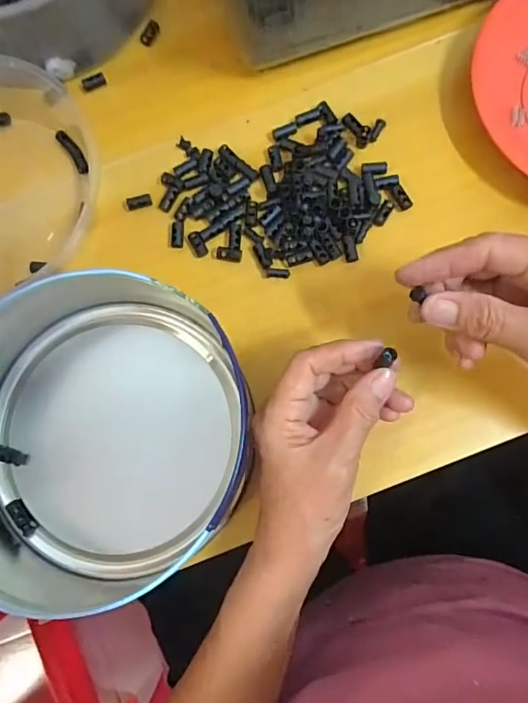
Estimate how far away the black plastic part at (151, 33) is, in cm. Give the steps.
Edge pixels: (157, 22), (143, 45)
True size ≈ 2.2 cm
Size in pixels = √((157 − 143)² + (45 − 22)²) = 27 px
Focal length ≈ 480 px
Depth = focal length × true size ÷ size in pixels = 480 × 2.2 ÷ 27 = 39.1 cm
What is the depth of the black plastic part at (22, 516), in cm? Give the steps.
Edge pixels: (11, 502), (33, 533)
True size ≈ 2.7 cm
Size in pixels = √((33 − 11)² + (533 − 502)²) = 38 px
Depth = focal length × true size ÷ size in pixels = 480 × 2.7 ÷ 38 = 34.1 cm
